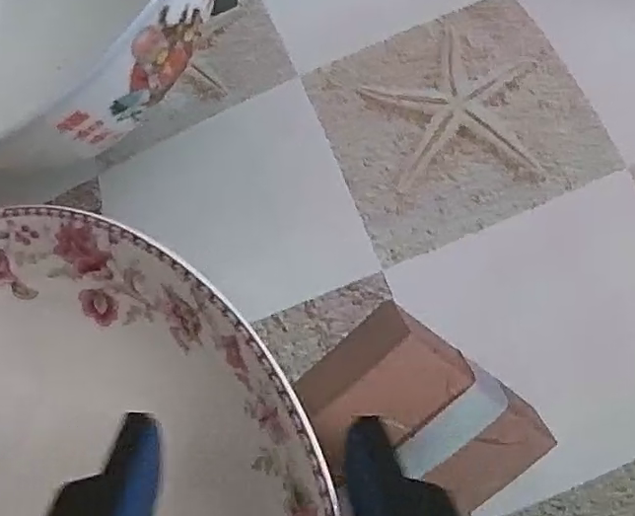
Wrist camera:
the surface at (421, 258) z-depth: 139 mm
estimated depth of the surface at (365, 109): 155 mm
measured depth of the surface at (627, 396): 119 mm
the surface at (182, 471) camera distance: 130 mm
